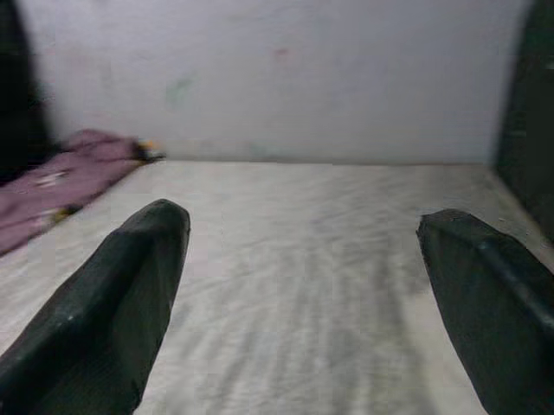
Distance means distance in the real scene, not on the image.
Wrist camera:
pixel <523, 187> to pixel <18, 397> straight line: 106.8 cm
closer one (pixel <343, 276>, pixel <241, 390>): Pixel <241, 390>
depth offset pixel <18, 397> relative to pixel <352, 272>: -69.8 cm
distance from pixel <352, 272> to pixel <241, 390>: 33.3 cm
